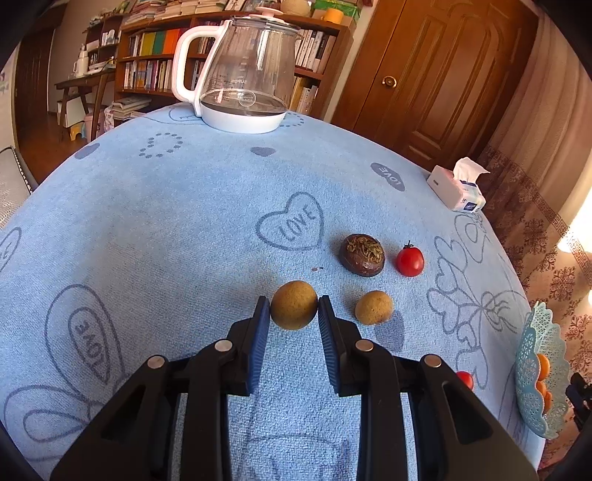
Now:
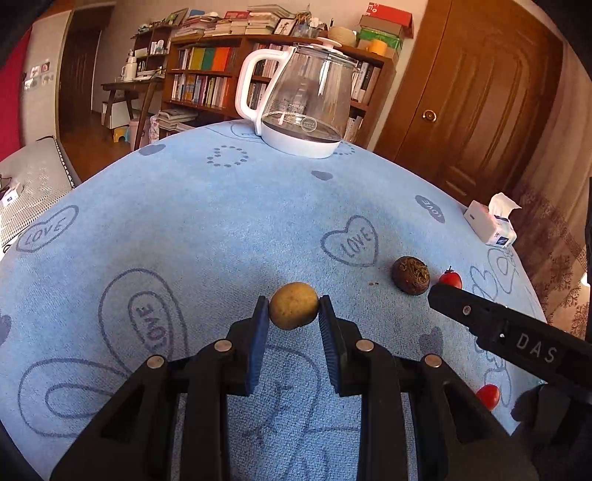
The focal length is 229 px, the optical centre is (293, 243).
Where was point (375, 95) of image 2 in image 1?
[330, 63]
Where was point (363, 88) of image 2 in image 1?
[317, 57]
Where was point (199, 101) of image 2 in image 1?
[152, 86]
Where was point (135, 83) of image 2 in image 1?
[86, 77]
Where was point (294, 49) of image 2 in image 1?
[230, 22]
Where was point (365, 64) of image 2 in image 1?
[320, 33]
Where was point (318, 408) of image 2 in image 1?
[258, 416]
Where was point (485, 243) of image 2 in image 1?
[451, 209]
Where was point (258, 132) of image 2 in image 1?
[198, 113]
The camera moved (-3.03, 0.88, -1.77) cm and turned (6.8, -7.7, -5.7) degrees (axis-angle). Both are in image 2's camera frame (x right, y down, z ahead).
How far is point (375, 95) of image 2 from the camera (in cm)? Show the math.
In image 1: (330, 63)
Lens distortion: too large to triangulate
Depth ≈ 81.2 cm
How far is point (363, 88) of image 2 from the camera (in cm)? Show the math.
In image 1: (317, 57)
Lens distortion: too large to triangulate
Depth ≈ 84.5 cm
